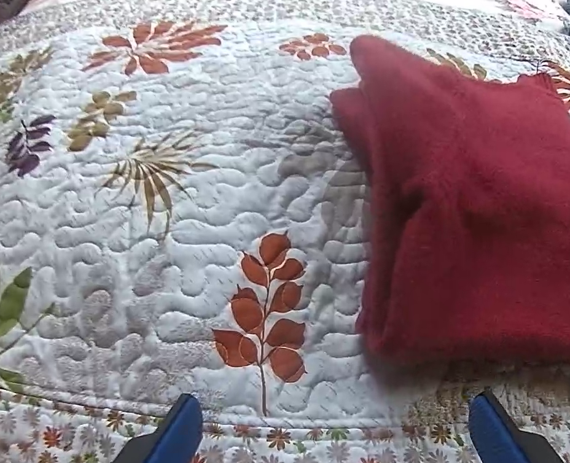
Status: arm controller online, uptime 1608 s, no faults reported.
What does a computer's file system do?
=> It organises how data is stored, named and found on a storage device.
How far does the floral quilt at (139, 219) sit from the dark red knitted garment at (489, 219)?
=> 237 mm.
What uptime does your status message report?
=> 1608 s
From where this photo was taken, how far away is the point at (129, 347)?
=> 209 mm.
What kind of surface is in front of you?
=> It is a pale quilted cover printed with leaves and flowers.
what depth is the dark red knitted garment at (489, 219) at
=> 218 mm.
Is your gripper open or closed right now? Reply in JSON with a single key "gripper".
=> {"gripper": "open"}
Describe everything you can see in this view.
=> A folded dark red knitted garment lies on the right side of a pale quilt with a wavy stitched pattern. The quilt is printed with leaves in rust, olive, purple and green, and has a border of small flowers. Two blue and black gripper fingertips show at the bottom edge.
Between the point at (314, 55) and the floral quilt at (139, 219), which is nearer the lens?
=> The floral quilt at (139, 219).
